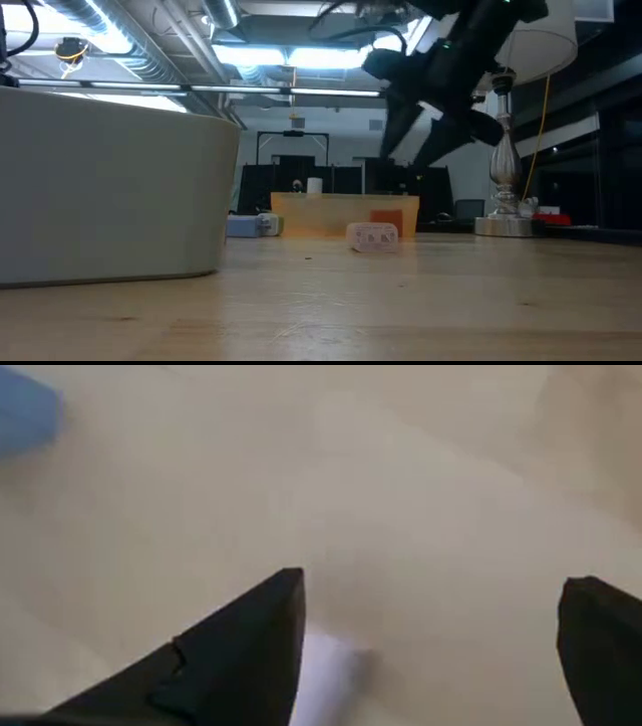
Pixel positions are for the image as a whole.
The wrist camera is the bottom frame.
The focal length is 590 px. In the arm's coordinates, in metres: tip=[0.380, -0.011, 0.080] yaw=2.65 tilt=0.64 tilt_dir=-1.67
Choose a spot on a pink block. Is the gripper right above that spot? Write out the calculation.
Pink block: at (331, 678)
Going straight down, the gripper lands at: (487, 607)
Gap right in the picture ≈ -0.055 m
Gap up in the picture ≈ -0.024 m
Picture right, in the arm's axes = (cos(yaw), sin(yaw)) = (cos(2.65), sin(2.65)) = (-0.882, 0.472)
Picture up, in the arm's axes = (-sin(yaw), cos(yaw)) = (-0.472, -0.882)
Move = gap right · picture right + gap up · picture up = -0.055 · (-0.882, 0.472) + (-0.024) · (-0.472, -0.882) = (0.060, -0.005) m
Goal = tip + move = (0.380, -0.011) + (0.060, -0.005) = (0.440, -0.016) m
Length of the move = √(0.060² + (-0.005)²) = 0.060 m
Lined up (within 0.02 m)? 0.060 ≥ 0.02, so no
